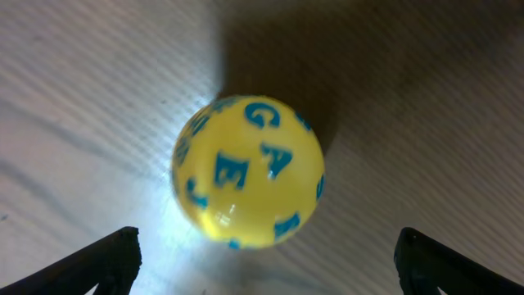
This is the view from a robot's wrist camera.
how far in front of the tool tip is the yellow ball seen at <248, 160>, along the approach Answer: About 0.008 metres along the axis.
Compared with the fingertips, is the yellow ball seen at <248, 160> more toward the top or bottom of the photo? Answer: The yellow ball seen at <248, 160> is closer to the top edge than the fingertips.
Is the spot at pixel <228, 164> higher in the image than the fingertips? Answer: Yes.
